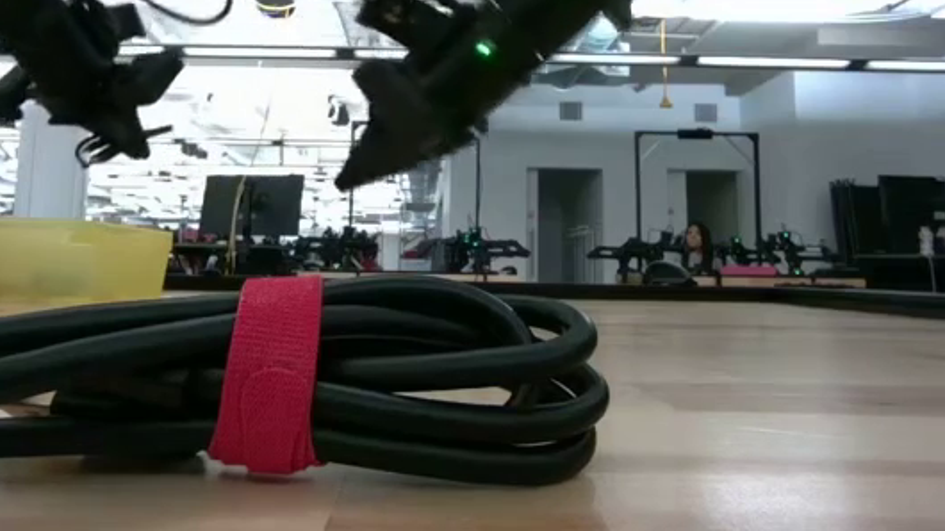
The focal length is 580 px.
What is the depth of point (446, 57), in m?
0.354
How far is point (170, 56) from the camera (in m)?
0.465
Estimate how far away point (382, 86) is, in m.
0.299
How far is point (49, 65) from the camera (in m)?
0.453
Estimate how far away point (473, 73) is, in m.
0.351
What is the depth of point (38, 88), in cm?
47.1
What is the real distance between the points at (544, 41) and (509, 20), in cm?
2.5
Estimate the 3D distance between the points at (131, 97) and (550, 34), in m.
0.316
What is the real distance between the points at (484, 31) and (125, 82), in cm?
28.1
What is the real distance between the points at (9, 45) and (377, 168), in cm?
30.7
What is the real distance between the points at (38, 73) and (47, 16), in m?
0.048
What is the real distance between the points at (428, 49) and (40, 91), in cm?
33.7
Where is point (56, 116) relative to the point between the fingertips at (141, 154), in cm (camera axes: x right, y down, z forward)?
-5.0, -2.8, -5.1
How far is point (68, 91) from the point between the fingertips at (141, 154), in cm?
10.1
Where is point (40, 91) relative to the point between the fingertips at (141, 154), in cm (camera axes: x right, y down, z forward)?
-4.4, -4.3, -8.2
